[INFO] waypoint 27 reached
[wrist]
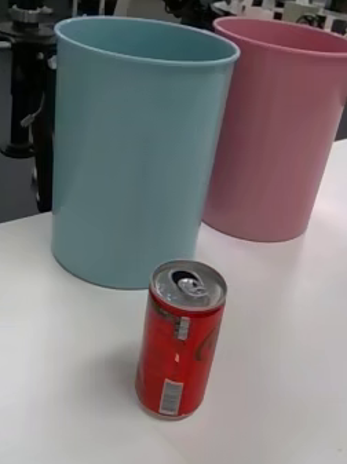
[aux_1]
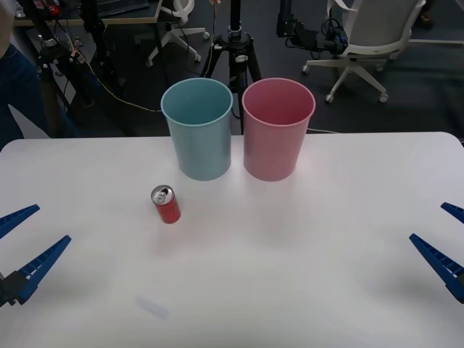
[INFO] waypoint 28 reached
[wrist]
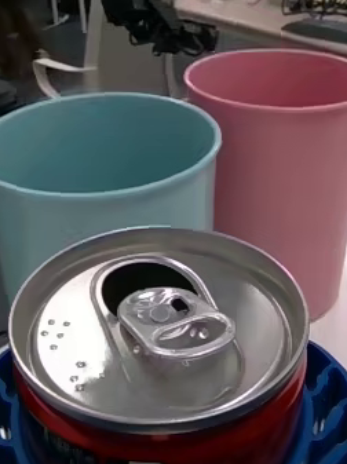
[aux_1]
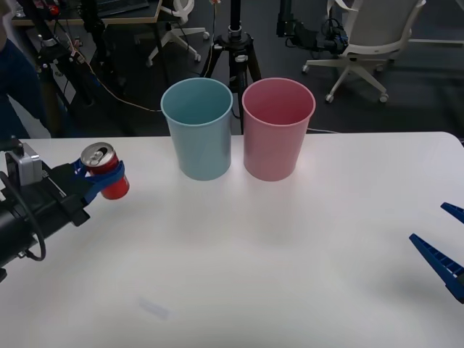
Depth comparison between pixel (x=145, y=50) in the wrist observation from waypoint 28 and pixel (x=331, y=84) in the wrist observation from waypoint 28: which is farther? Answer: Pixel (x=145, y=50) in the wrist observation from waypoint 28
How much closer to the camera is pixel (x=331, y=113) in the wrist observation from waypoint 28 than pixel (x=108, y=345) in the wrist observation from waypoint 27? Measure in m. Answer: 0.063 meters
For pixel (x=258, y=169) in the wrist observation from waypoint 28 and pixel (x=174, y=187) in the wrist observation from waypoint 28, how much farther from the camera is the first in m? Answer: 0.115 meters
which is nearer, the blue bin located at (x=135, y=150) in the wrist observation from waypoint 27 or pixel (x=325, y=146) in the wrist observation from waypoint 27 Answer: The blue bin located at (x=135, y=150) in the wrist observation from waypoint 27
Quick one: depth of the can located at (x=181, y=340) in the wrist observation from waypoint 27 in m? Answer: 0.361 meters
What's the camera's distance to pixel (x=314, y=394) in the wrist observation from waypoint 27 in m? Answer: 0.436 meters
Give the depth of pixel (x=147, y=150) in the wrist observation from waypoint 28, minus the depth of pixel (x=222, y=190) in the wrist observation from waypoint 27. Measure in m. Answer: -0.179 meters
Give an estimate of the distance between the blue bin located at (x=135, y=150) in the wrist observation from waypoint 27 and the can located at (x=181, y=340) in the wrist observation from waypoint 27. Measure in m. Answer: 0.160 meters
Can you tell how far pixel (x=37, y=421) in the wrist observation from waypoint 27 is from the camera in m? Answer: 0.384 meters
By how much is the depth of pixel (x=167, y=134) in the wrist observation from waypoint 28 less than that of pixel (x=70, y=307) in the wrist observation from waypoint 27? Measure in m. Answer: 0.075 meters
